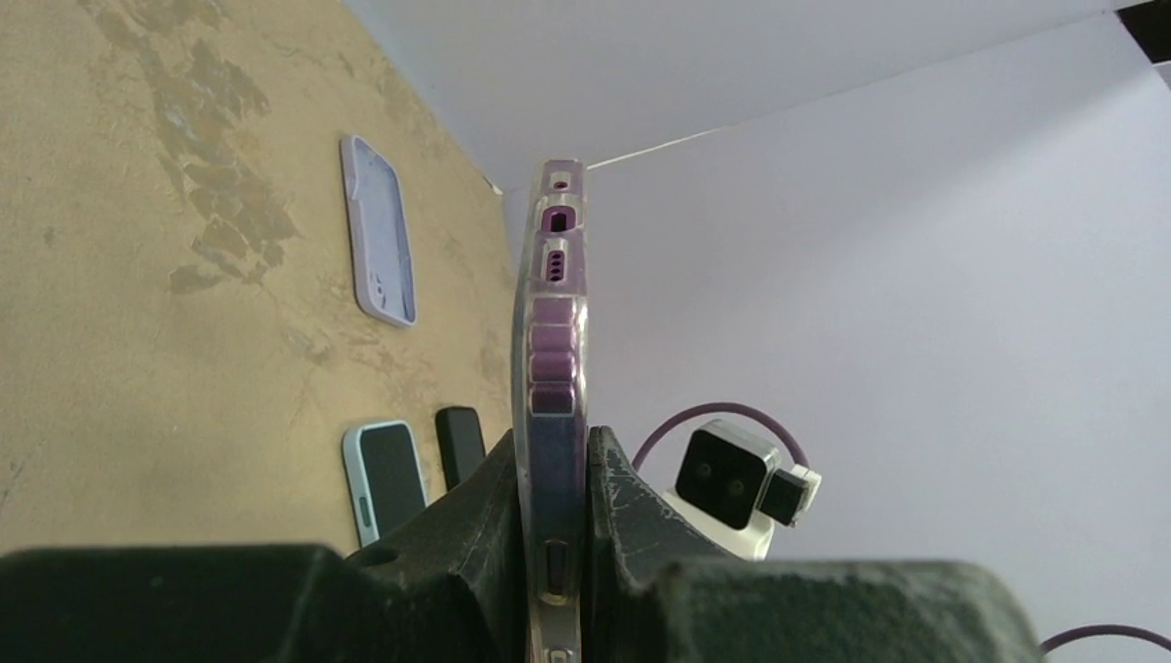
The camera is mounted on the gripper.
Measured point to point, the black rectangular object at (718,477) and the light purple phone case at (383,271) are 13 in apart.
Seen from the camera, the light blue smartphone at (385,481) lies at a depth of 15 in.
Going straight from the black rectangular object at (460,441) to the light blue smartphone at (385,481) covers 5 in.
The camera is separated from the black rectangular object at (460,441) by 21 in.
